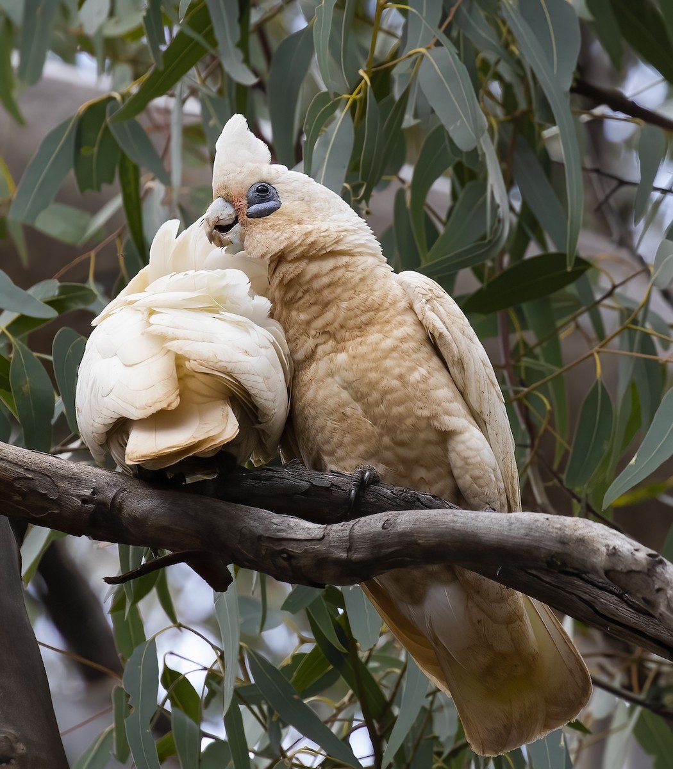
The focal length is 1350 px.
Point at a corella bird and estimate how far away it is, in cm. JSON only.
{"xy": [402, 429], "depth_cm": 71.5}
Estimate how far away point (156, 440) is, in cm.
62.1
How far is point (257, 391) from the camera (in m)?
0.655
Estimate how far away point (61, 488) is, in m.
0.642
